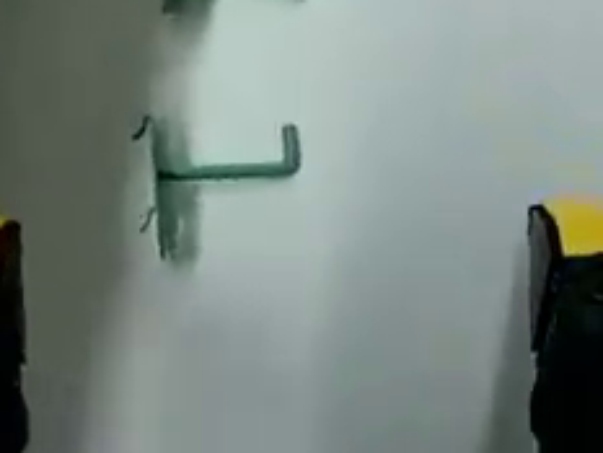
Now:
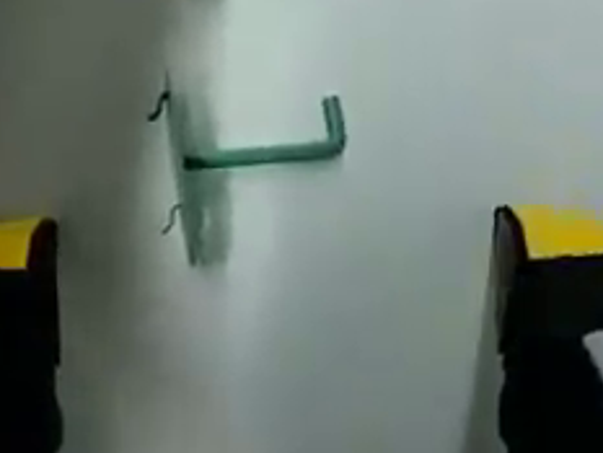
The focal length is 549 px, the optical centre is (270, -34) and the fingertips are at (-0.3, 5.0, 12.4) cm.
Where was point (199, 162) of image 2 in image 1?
[172, 176]
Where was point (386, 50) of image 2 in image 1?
[342, 84]
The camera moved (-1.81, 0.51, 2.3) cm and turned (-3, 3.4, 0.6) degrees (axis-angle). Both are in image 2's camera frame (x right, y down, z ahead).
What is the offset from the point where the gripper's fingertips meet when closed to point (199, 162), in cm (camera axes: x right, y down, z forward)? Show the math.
Match in image 1: (172, 176)
Lens distortion: noticeable, but triangulation still works here
With the camera's turn undone = (172, 176) rotated by (3, -3.4, -0.6) degrees = (142, 147)
Parallax in x = 142 - 199 = -57 px
Pixels from centre = 142 - 270 = -128 px
Depth = (focal length * move right - pixels from centre * move ahead) / parallax = (549 * (-1.81) - (-128) * 2.3) / (-57) = (-993.69 - (-294.4)) / (-57) = -699.29 / (-57) = 12.3 cm
Right of the camera ≈ -1.7 cm
Down from the camera ≈ 4.6 cm
Offset = (right, down, depth) - fingertips = (-1.7, 4.6, 12.3) - (-0.3, 5.0, 12.4) = (-1.4, -0.4, -0.1) cm
Would closing now pinch that exact spot? yes
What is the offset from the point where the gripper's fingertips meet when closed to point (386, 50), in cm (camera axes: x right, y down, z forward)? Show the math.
Match in image 1: (342, 84)
Lens distortion: small
With the camera's turn undone = (342, 84) rotated by (3, -3.4, -0.6) degrees = (310, 53)
Parallax in x = 310 - 386 = -76 px
Pixels from centre = 310 - 270 = 40 px
Depth = (focal length * move right - pixels from centre * move ahead) / parallax = (549 * (-1.81) - 40 * 2.3) / (-76) = (-993.69 - 92) / (-76) = -1085.69 / (-76) = 14.3 cm
Right of the camera = (x - centre x) * depth / focal length = (386 - 270) * 14.3 / 549 = 3.0 cm
Down from the camera = (y - centre y) * depth / focal length = (50 - (-34)) * 14.3 / 549 = 2.2 cm
Offset = (right, down, depth) - fingertips = (3.0, 2.2, 14.3) - (-0.3, 5.0, 12.4) = (3.3, -2.8, 1.9) cm
Would closing now pinch that exact spot? no
